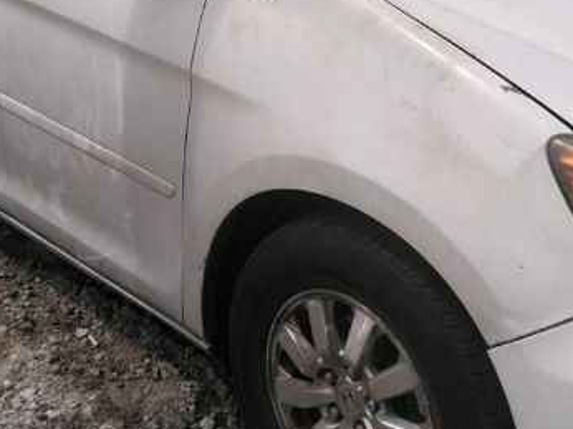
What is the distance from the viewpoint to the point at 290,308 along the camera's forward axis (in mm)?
2219

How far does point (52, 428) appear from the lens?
9.25 feet

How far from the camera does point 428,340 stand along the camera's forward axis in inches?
73.8

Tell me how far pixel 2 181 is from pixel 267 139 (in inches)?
47.2

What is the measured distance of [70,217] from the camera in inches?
112

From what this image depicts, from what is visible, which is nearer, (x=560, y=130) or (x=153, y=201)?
(x=560, y=130)

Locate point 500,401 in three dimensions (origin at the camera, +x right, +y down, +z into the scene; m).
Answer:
(0.36, 0.31, 1.83)

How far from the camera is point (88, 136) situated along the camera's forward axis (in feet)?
8.71

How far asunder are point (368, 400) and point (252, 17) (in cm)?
79

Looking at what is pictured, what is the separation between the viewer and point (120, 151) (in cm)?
257

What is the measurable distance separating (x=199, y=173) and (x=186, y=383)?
87 centimetres

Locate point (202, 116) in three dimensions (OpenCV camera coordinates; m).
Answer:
(-0.17, -0.21, 2.30)

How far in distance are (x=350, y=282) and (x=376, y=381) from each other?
0.20 m

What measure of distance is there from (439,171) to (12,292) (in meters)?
2.00

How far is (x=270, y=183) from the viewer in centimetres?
214

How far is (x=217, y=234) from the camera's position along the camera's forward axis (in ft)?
7.65

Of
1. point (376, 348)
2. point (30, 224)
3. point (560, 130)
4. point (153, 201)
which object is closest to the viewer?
point (560, 130)

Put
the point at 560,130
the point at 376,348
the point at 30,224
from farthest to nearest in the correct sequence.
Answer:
the point at 30,224, the point at 376,348, the point at 560,130

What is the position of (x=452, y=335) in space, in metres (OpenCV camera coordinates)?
(0.28, 0.20, 1.84)

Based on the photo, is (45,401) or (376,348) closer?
(376,348)

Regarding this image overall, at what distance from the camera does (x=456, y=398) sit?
1865 millimetres

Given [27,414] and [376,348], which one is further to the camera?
[27,414]

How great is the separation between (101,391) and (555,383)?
61.0 inches
